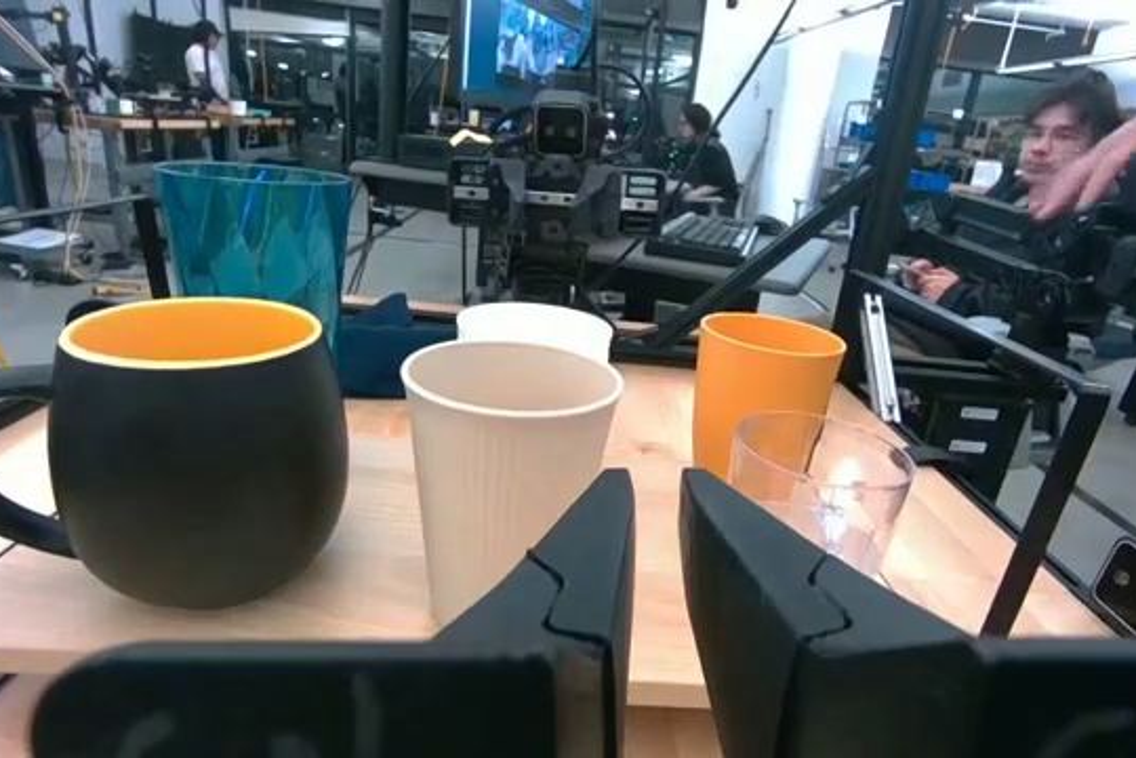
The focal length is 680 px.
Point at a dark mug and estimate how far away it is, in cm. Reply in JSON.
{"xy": [186, 386], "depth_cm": 22.2}
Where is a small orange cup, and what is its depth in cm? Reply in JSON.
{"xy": [771, 358], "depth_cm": 34.0}
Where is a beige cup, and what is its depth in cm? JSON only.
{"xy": [514, 424], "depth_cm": 22.5}
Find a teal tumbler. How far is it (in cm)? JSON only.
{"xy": [257, 217], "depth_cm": 31.3}
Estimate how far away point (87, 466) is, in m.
0.23
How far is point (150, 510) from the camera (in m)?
0.23
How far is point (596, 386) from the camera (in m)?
0.28
